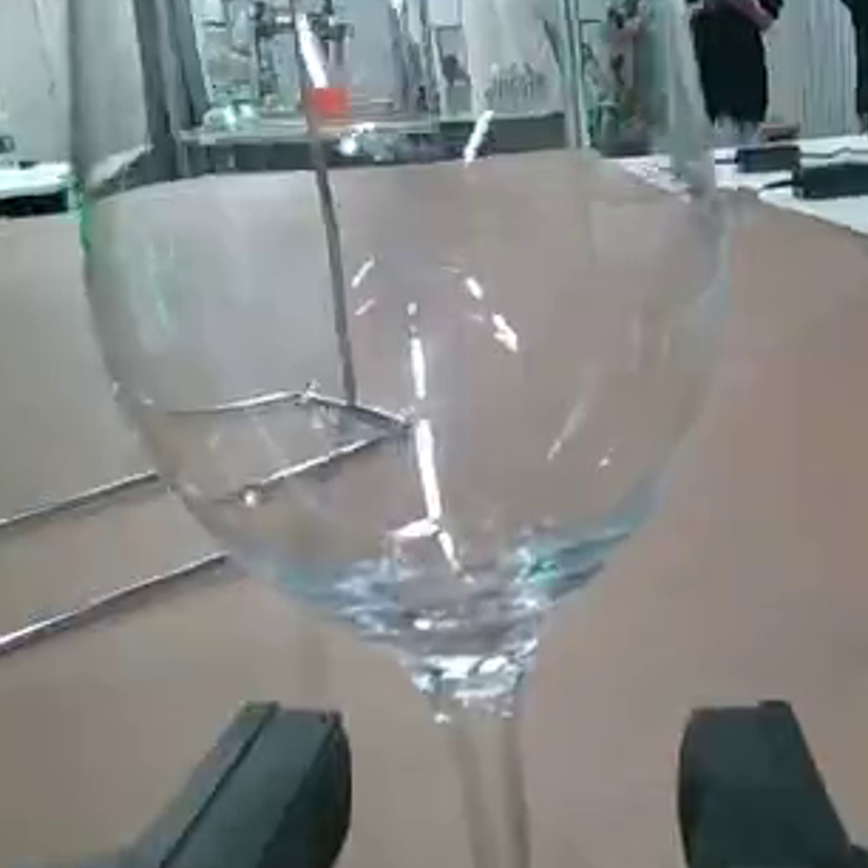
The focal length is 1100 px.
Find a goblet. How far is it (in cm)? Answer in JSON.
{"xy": [404, 321], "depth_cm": 11.5}
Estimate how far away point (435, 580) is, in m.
0.126
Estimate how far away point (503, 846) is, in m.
0.163
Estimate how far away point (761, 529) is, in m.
0.401
